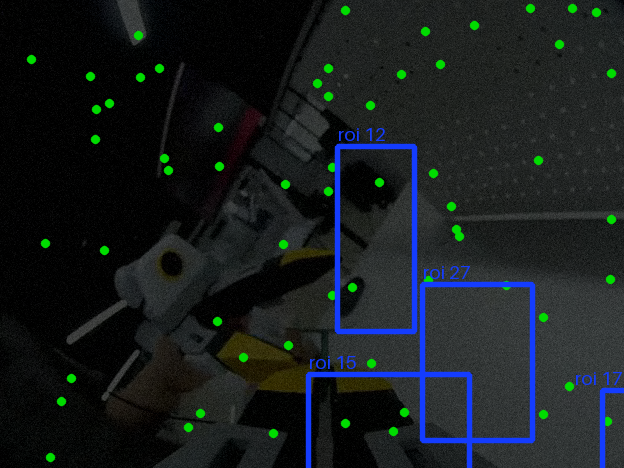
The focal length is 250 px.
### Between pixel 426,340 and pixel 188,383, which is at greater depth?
Pixel 426,340

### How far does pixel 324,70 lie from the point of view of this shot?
~11.1 inches

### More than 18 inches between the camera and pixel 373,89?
No

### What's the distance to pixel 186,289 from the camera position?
~7.5 inches

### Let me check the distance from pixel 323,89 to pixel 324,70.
~1.5 inches

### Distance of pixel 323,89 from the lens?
~12.6 inches

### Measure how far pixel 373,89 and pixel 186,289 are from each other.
~12.0 inches

